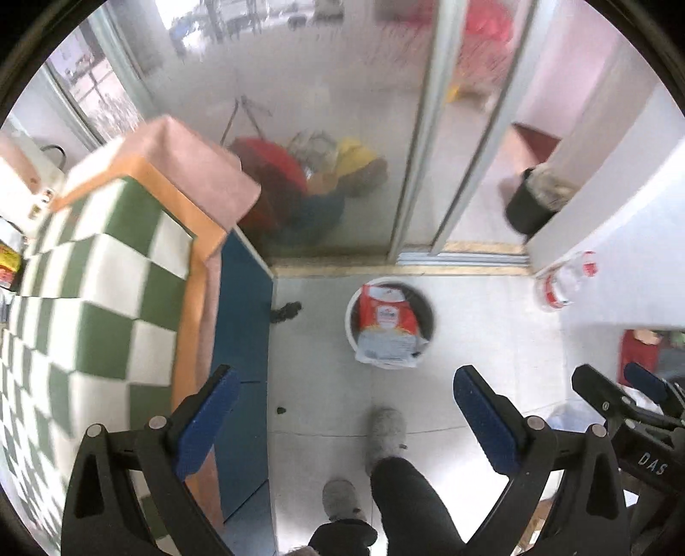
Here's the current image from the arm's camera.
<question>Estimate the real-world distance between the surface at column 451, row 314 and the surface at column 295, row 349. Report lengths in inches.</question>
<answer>23.0 in</answer>
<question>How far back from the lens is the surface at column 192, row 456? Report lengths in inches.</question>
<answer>Its depth is about 2.6 in.</answer>
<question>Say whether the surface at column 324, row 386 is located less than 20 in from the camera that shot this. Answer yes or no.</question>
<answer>no</answer>
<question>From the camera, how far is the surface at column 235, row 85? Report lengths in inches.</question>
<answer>It's about 12.6 in away.</answer>
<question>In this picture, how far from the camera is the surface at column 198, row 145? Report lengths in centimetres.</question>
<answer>The camera is 30.4 cm from the surface at column 198, row 145.</answer>
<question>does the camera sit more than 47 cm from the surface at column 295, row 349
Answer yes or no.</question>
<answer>yes</answer>
